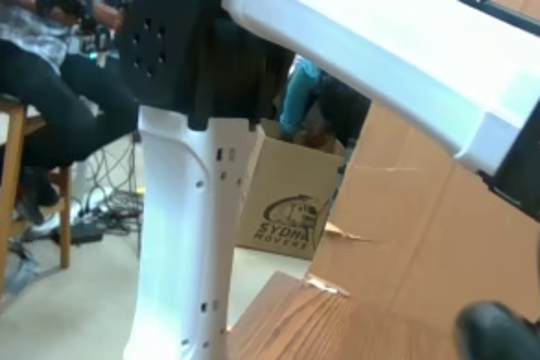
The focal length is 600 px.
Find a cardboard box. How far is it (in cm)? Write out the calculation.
Location: (295, 174)
Edge pixels: (270, 249), (302, 149)
Apparent span = √((302 - 270)² + (249 - 149)²) = 105 px
Physical span ≈ 57.4 cm
Distance from the camera = focal length · physical span / apparent span = 600 · 57.4 / 105 = 328.0 cm
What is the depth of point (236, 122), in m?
0.373
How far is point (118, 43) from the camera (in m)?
0.364
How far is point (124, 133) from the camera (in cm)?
206.6
